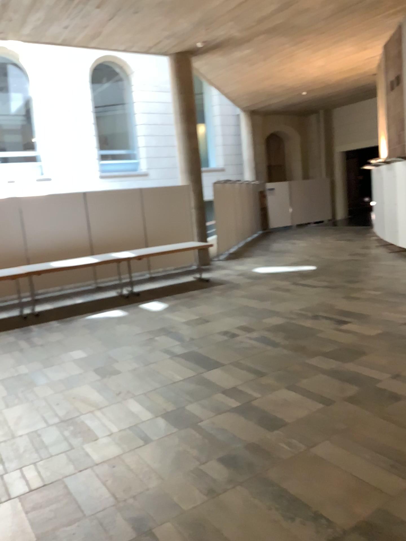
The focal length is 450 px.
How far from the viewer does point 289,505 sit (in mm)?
2283

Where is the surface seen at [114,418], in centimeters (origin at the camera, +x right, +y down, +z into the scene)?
(-66, 116, 341)

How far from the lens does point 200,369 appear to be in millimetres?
4238

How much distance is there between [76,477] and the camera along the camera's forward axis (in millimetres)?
2707

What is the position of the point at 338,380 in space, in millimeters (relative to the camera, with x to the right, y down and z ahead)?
(1108, 943, 3697)

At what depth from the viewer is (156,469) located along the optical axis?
8.85 ft

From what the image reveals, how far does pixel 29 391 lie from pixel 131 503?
2.03 metres

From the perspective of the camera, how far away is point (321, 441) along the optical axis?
2.83 metres

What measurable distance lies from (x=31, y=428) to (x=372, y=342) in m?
3.18

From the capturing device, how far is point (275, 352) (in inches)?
177

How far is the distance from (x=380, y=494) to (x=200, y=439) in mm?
1138

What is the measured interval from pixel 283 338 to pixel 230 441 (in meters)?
2.12

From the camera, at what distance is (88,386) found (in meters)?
4.06

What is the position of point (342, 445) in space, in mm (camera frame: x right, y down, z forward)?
(853, 1102, 2760)

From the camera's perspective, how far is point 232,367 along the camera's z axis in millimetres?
4207

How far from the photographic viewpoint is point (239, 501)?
2352 mm
